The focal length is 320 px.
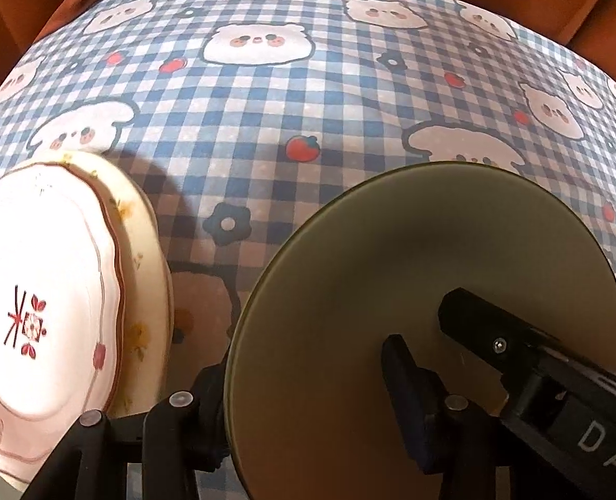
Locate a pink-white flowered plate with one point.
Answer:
[30, 308]

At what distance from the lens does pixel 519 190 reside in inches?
3.18

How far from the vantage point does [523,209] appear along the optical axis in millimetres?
84

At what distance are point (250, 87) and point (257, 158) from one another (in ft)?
0.24

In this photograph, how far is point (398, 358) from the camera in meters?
0.10

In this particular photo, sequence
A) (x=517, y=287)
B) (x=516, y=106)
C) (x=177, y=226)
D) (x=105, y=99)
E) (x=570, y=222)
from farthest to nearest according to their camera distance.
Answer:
1. (x=516, y=106)
2. (x=105, y=99)
3. (x=177, y=226)
4. (x=517, y=287)
5. (x=570, y=222)

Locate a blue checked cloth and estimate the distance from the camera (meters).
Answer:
(315,74), 0.236 meters

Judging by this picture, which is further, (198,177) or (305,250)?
(198,177)

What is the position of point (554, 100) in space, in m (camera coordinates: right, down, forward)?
(0.304, -0.189, 0.277)

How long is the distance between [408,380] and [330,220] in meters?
0.05

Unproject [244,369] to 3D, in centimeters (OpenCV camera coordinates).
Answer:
(-1.6, 3.0, 7.5)

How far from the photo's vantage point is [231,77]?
22.9 cm

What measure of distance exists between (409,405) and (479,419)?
0.067 feet

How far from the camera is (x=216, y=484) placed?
13.6cm

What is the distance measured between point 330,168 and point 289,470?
175mm

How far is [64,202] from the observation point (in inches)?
5.22

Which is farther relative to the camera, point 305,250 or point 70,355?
point 70,355

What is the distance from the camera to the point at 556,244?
8.4 cm

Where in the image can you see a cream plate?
(144, 257)

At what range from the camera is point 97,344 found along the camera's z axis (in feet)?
0.37
